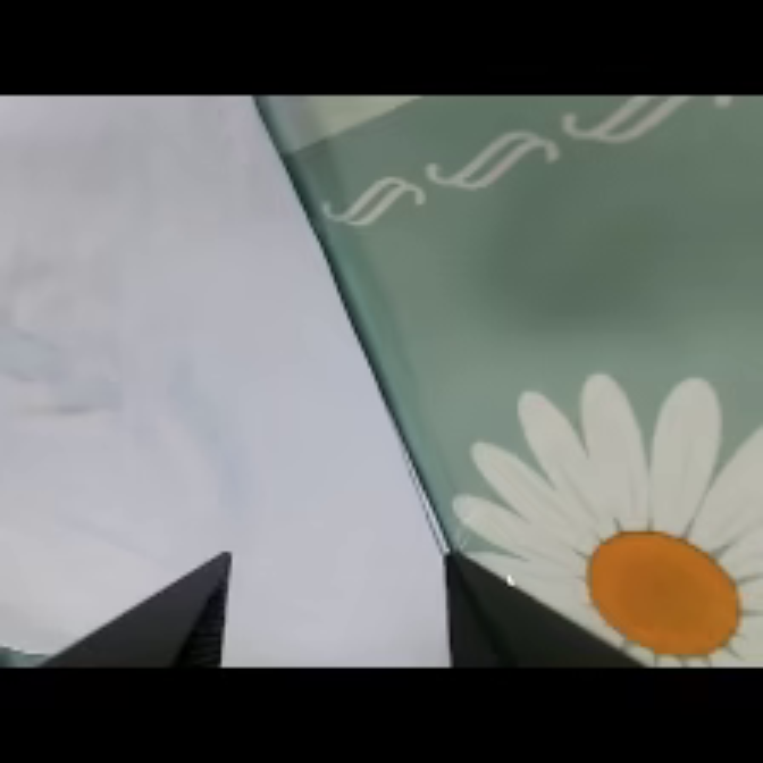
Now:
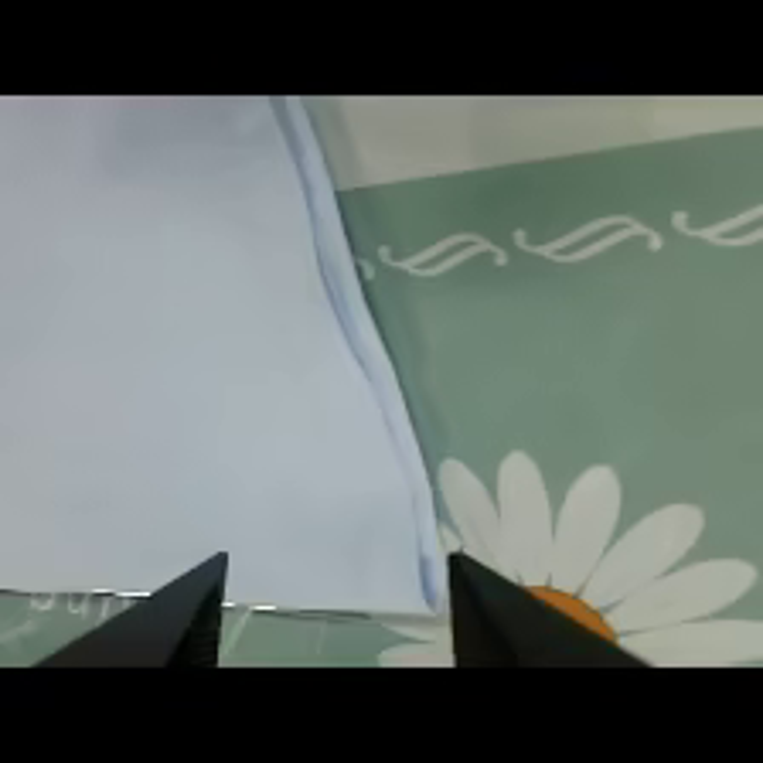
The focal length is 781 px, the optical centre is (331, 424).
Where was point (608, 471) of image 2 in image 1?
[704, 385]
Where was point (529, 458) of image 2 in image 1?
[612, 380]
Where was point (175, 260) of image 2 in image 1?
[237, 218]
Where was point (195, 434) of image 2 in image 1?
[279, 394]
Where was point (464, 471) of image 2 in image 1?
[544, 404]
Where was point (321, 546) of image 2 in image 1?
[413, 502]
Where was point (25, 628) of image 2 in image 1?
hidden
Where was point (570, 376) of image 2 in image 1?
[642, 276]
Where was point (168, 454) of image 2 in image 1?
[259, 418]
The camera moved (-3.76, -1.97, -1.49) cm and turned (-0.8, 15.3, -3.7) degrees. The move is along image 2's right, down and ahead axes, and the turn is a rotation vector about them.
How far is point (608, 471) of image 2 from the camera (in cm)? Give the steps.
Match in image 1: (704, 385)
Lens distortion: small
Corrected for the turn = (704, 385) rotated by (0.8, -15.3, 3.7) degrees = (474, 393)
Disparity in x = 474 - 608 = -134 px
Pixels from centre = 474 - 331 = 143 px
Depth = (focal length · move right - pixels from centre · move ahead) / disparity = (781 · (-3.76) - 143 · (-1.49)) / (-134) = (-2936.56 - (-213.07)) / (-134) = -2723.49 / (-134) = 20.3 cm
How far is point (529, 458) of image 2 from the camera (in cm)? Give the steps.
Match in image 1: (612, 380)
Lens distortion: small
Corrected for the turn = (612, 380) rotated by (0.8, -15.3, 3.7) degrees = (395, 382)
Disparity in x = 395 - 529 = -134 px
Pixels from centre = 395 - 331 = 64 px
Depth = (focal length · move right - pixels from centre · move ahead) / disparity = (781 · (-3.76) - 64 · (-1.49)) / (-134) = (-2936.56 - (-95.36)) / (-134) = -2841.2 / (-134) = 21.2 cm
